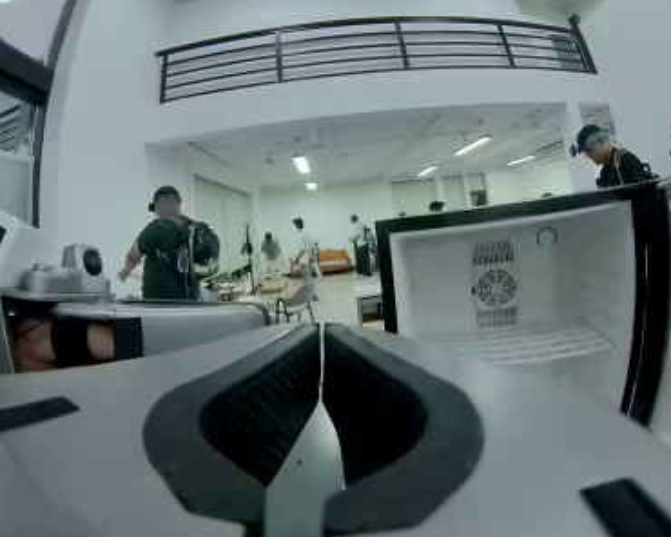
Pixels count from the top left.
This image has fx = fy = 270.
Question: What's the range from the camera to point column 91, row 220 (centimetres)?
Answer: 195.1

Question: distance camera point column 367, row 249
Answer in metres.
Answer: 5.028

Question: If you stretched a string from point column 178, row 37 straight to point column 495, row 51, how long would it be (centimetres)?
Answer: 412.9

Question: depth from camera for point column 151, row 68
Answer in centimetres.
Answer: 230.3

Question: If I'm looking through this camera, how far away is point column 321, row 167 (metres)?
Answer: 4.573

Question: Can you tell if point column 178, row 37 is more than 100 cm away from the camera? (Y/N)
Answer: Y

